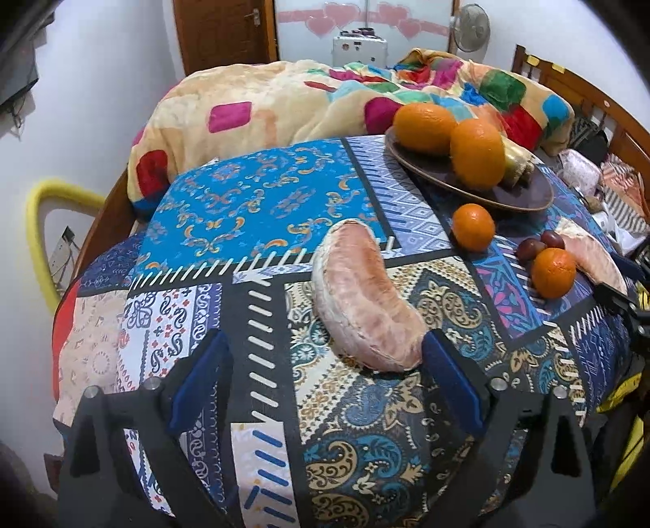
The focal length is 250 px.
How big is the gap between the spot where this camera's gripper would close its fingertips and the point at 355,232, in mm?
58

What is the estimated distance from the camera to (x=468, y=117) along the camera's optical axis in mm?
458

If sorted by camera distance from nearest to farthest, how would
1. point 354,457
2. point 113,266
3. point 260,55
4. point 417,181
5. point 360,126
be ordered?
point 354,457 < point 417,181 < point 113,266 < point 360,126 < point 260,55

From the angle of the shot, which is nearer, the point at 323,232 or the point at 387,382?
the point at 387,382

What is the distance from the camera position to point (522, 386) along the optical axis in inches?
3.67

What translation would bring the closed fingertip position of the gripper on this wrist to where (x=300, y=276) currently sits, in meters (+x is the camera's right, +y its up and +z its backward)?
(-0.015, 0.026, -0.020)

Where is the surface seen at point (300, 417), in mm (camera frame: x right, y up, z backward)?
(-12, -71, -98)

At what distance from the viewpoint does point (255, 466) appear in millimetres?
81

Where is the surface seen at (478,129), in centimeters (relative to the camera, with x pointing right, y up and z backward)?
(12.3, 10.7, -15.2)

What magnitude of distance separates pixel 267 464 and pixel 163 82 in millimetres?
2615

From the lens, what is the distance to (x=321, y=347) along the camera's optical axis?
0.122 m

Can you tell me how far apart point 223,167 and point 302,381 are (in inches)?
8.88

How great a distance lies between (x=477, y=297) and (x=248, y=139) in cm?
43.4

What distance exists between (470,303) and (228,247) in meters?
0.165

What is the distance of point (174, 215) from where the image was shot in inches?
7.86

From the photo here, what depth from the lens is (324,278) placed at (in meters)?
0.125

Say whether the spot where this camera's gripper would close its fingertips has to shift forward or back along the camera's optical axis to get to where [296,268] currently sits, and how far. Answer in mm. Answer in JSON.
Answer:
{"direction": "forward", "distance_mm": 24}

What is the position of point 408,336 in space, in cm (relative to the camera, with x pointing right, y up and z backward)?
(3.9, -3.5, -11.0)

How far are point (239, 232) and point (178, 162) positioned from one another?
0.416m

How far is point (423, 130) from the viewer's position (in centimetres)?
19.2

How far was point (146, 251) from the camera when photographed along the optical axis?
6.87 inches

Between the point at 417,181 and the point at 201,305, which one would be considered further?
the point at 417,181

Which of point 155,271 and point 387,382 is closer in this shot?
point 387,382

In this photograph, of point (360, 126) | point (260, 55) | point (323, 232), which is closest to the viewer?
point (323, 232)

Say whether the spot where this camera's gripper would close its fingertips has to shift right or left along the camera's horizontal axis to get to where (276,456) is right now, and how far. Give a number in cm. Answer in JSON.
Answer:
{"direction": "left", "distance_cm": 2.2}

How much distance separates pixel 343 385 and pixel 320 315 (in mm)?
37

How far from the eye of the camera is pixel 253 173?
8.95 inches
